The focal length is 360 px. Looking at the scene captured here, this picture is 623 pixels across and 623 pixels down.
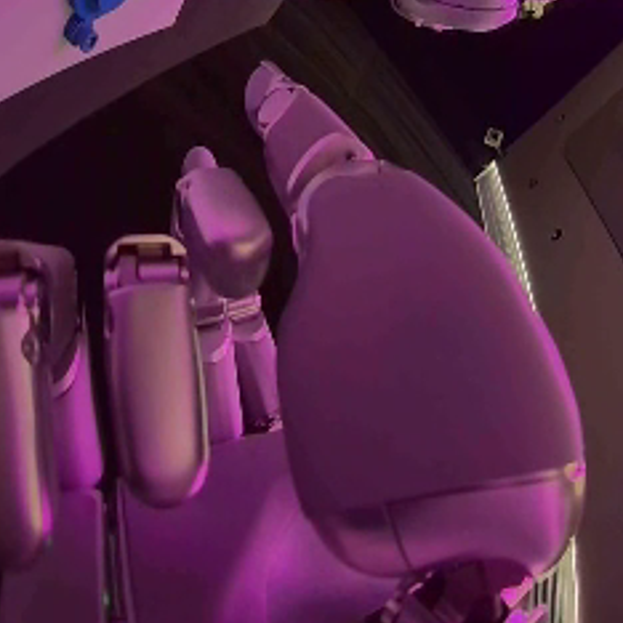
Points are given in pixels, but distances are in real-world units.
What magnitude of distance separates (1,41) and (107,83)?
0.187 metres

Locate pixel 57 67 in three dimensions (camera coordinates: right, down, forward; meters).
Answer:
(-0.202, -0.144, 0.209)

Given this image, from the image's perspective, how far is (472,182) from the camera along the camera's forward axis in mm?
2451

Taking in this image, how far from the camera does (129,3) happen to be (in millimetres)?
234

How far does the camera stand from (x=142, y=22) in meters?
0.276

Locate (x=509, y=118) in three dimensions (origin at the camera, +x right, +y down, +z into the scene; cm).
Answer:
(151.4, -109.7, 228.5)

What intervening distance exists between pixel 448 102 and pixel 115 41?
2.533 meters

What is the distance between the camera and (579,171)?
68.95 inches

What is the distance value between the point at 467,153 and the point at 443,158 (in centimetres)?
22.2

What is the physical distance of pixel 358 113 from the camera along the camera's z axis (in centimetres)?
167.6

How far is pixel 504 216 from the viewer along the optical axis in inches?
82.31

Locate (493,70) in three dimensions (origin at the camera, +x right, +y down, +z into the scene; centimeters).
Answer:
(135.3, -133.9, 214.9)

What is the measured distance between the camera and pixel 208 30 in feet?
1.470

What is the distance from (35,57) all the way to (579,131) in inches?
108.10

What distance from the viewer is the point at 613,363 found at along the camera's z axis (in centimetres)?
118.6

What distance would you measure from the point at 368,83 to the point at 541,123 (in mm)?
1451

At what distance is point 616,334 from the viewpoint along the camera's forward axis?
1.223 meters
